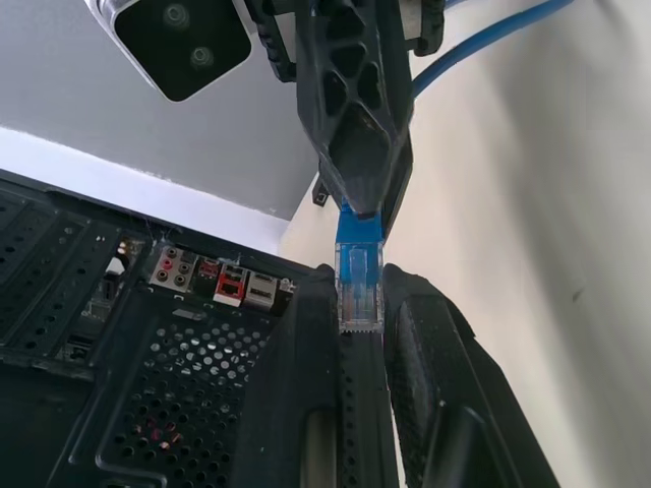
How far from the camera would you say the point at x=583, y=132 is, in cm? 18.3
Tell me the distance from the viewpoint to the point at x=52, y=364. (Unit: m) 0.202
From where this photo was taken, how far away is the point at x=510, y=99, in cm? 24.7
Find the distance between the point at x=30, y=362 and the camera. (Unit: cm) 19.9
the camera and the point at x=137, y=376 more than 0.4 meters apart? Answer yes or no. no
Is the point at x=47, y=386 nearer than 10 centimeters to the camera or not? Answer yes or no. no
